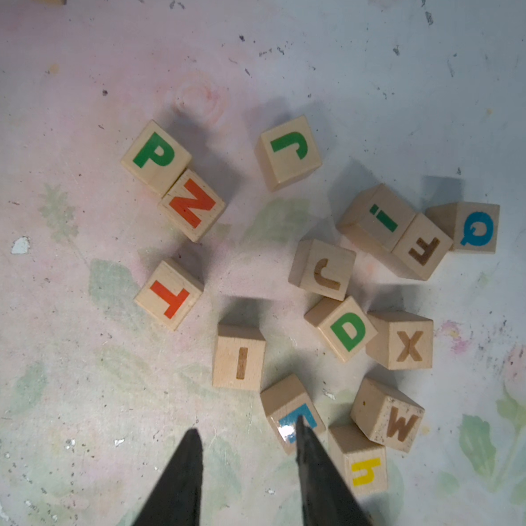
Should someone push the green letter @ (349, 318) leftward, as the camera sees it, to bring it within the gripper's reach?
(A) no
(B) yes
Answer: B
In photo terms, if a rope tied to the green letter is pulled rightwards, does the green letter move toward the centre or away from the centre?
(A) away from the centre
(B) toward the centre
Answer: A
If a printer prints this photo starting from its bottom edge, which of the green letter or the wooden block @ (286, 149) gets printed first?
(A) the wooden block
(B) the green letter
Answer: B
Rotating the picture 90 degrees counterclockwise, which would sit farther left, the green letter or the wooden block @ (286, 149)?
(A) the wooden block
(B) the green letter
Answer: A
